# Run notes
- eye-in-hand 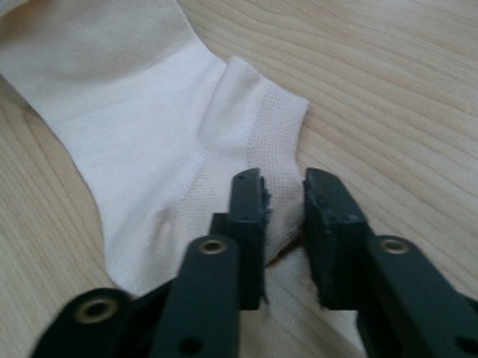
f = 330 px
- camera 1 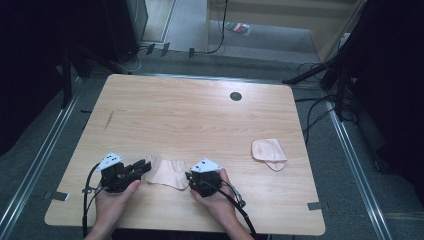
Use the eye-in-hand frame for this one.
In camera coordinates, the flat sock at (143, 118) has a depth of 13 cm.
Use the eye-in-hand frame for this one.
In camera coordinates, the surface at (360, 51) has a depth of 15 cm.
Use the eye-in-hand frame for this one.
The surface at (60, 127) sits 14 cm from the camera.
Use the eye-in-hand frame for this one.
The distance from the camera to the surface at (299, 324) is 9 cm.
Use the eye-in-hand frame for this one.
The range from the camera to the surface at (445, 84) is 14 cm.
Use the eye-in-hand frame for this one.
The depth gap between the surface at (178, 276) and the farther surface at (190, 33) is 10 cm.
